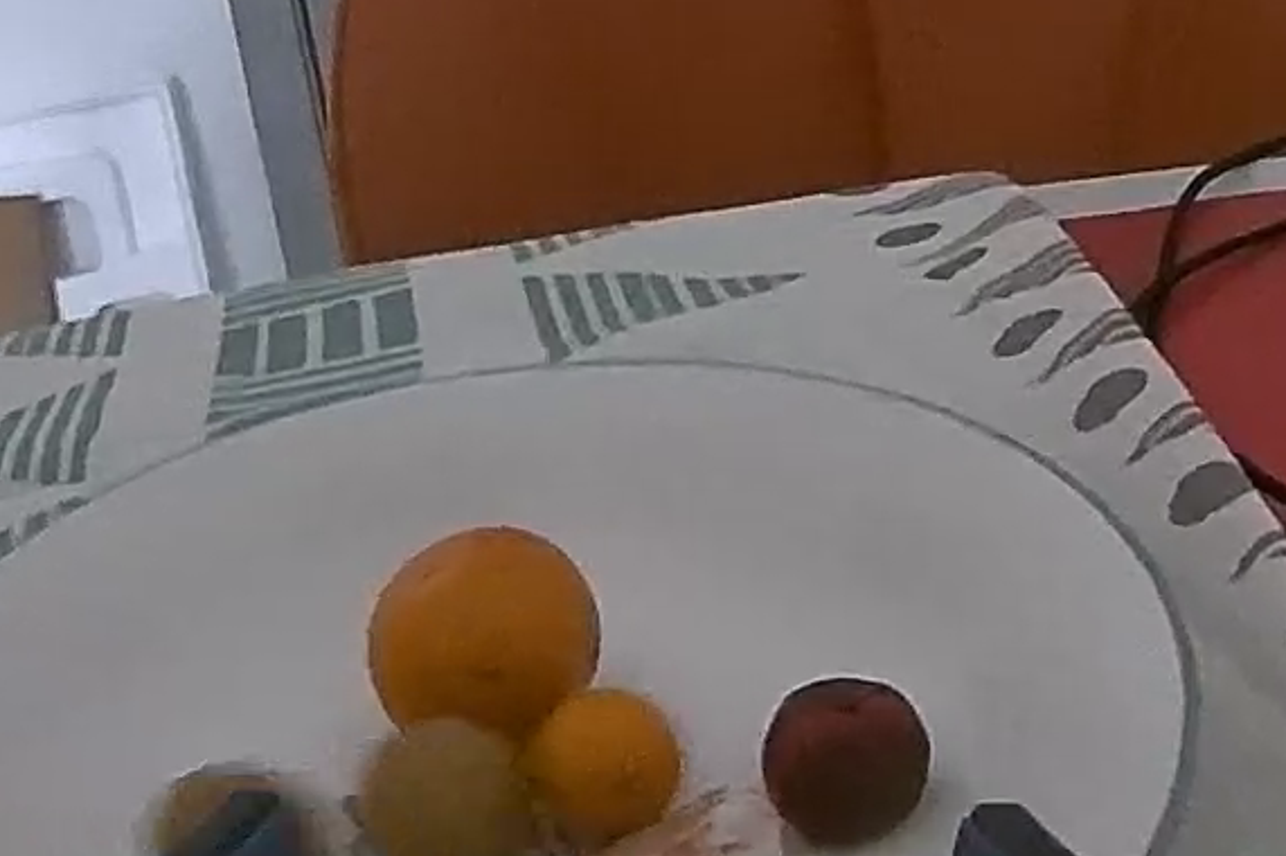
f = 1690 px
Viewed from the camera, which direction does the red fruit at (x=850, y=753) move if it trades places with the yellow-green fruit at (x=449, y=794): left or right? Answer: left
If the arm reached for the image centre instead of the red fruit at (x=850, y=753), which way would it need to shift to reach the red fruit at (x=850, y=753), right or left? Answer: right
